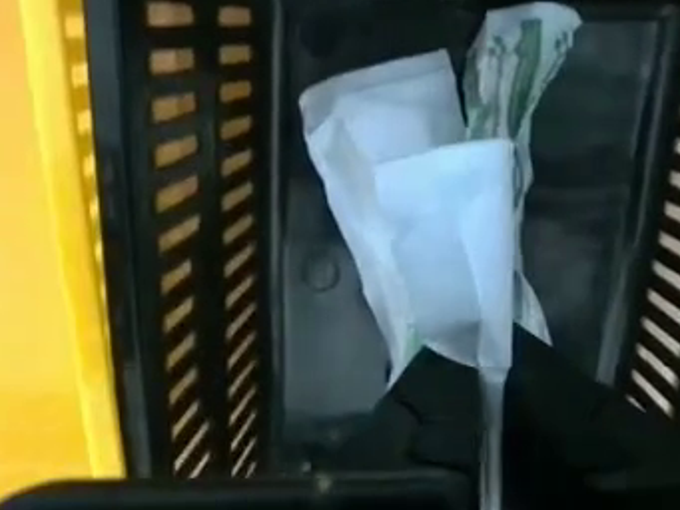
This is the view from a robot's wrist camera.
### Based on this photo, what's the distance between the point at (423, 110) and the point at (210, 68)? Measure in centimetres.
4.1 centimetres

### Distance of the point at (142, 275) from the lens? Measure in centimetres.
9.7 centimetres

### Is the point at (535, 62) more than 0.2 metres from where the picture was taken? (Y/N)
N

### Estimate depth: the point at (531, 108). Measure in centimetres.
12.3 centimetres

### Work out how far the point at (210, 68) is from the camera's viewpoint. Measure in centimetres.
10.8 centimetres

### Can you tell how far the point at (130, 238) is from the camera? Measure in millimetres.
93 millimetres

